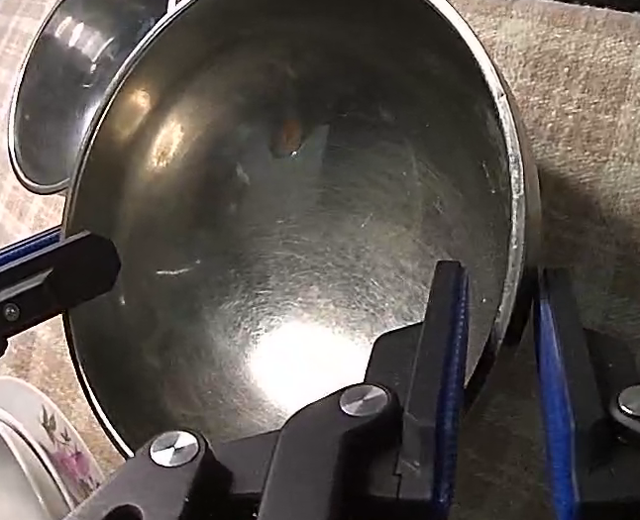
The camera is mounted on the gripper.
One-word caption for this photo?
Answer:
Grasping
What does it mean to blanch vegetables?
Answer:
Boil briefly, then chill in ice water
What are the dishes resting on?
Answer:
A beige, woven-looking cloth
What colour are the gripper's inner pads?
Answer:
The pads are blue.
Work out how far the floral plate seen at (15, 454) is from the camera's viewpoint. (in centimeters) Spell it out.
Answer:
Twenty-three centimetres.
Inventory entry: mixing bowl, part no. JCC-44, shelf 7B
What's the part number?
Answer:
JCC-44
